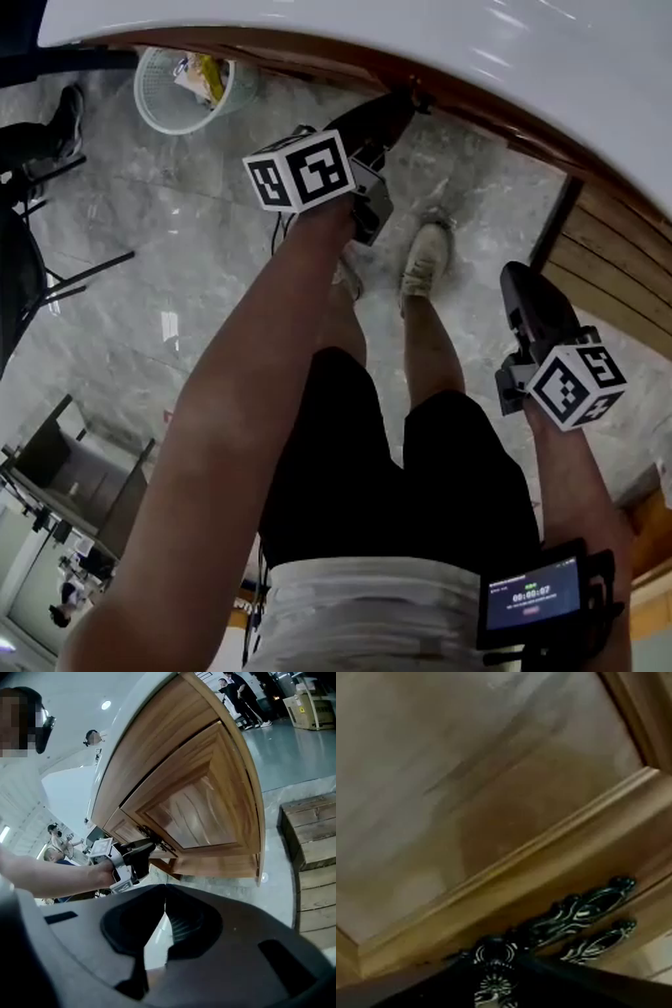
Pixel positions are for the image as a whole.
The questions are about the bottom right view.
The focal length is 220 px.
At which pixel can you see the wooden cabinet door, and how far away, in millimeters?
(416,724), 74 millimeters

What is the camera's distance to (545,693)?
0.244 ft

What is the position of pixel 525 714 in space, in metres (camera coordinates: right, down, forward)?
(0.008, -0.047, 0.077)

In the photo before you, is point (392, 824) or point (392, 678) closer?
point (392, 678)

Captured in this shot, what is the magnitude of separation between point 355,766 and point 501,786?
61 millimetres

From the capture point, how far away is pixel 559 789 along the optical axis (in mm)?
91

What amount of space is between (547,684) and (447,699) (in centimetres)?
3.7

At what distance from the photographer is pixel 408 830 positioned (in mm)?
94

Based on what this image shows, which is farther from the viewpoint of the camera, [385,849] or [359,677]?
[385,849]

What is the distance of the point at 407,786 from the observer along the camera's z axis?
0.085 meters

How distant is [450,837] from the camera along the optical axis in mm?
97

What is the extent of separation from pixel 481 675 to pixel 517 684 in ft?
0.044

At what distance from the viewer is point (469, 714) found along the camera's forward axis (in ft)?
0.246

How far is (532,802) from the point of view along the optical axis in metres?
0.093

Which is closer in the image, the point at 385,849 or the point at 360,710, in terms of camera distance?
the point at 360,710

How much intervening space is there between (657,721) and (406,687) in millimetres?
96

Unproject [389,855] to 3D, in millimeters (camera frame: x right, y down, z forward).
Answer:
(-54, 7, 98)

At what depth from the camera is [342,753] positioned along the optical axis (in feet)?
0.250
